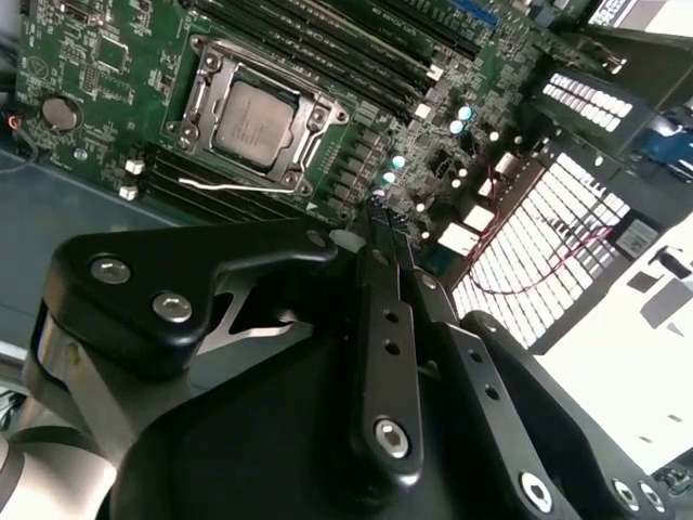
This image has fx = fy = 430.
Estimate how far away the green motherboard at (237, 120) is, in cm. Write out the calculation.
Physical span ≈ 31.4 cm
Edge pixels: (24, 120), (513, 120)
Apparent span = 513 - 24 = 489 px
Distance from the camera = focal length × physical span / apparent span = 430 × 31.4 / 489 = 27.6 cm
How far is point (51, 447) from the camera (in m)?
0.315
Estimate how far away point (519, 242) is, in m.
0.241
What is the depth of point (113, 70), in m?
0.259
